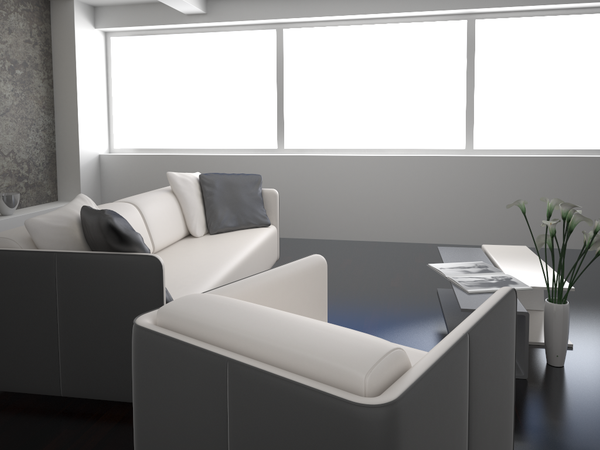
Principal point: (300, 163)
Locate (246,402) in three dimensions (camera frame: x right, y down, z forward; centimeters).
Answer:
(-11, 50, 108)

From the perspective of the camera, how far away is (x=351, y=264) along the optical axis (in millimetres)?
4349

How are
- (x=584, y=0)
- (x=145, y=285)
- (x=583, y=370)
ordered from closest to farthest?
(x=145, y=285) < (x=583, y=370) < (x=584, y=0)

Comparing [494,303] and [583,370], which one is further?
[583,370]

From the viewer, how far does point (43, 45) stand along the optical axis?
17.5 ft

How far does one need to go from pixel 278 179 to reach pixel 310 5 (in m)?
1.80

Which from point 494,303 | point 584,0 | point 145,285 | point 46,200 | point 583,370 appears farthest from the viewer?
point 46,200

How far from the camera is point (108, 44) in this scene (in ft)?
19.4

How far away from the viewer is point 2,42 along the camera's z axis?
4.78m

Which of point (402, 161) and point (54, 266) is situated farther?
point (402, 161)

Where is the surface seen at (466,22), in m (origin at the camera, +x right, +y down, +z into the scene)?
(1.66, -1.40, 5.13)

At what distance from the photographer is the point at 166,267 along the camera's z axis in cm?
290

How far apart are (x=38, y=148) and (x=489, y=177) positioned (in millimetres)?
4502

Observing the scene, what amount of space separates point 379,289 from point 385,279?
26 cm

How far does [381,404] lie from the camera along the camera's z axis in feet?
3.03

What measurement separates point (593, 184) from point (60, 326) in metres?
4.57

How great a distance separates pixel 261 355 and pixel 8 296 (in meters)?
1.52

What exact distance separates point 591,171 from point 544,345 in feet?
8.66

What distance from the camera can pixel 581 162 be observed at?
4776mm

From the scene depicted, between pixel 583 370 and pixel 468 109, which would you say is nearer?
pixel 583 370

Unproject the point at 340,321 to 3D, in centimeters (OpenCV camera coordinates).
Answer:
(24, 95, 307)

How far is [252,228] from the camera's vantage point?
396 cm

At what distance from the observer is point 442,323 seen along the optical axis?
3031mm
